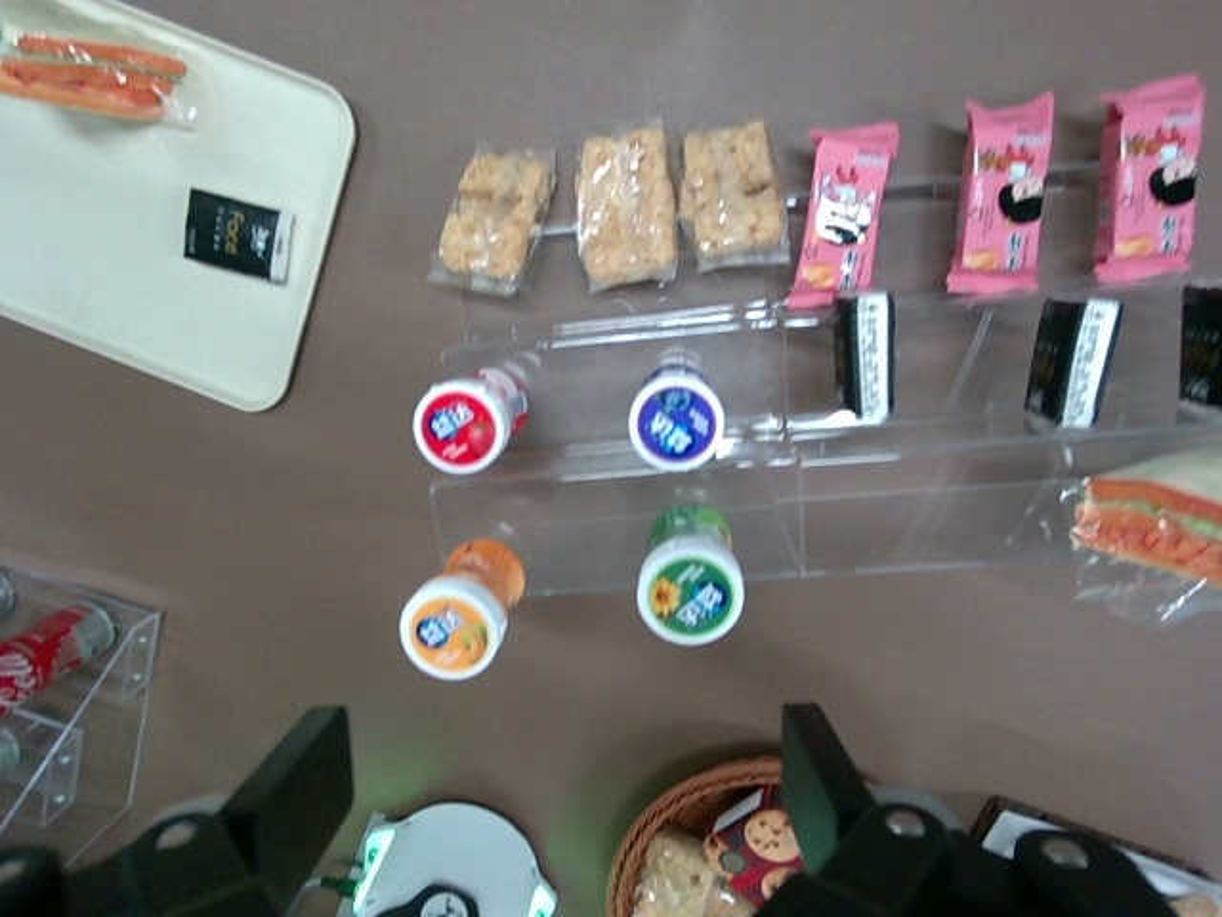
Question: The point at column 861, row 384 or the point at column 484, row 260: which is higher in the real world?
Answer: the point at column 861, row 384

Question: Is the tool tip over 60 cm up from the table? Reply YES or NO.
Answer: NO

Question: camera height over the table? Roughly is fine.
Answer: roughly 59 cm

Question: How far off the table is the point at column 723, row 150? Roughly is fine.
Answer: roughly 3 cm

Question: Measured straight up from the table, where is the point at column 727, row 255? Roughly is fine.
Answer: roughly 5 cm

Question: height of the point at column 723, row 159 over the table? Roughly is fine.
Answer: roughly 3 cm

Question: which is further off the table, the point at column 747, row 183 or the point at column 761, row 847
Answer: the point at column 761, row 847

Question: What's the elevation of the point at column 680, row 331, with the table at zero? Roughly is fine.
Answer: roughly 0 cm

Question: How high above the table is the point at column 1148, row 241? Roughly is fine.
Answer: roughly 6 cm

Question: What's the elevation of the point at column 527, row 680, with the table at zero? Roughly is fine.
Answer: roughly 0 cm

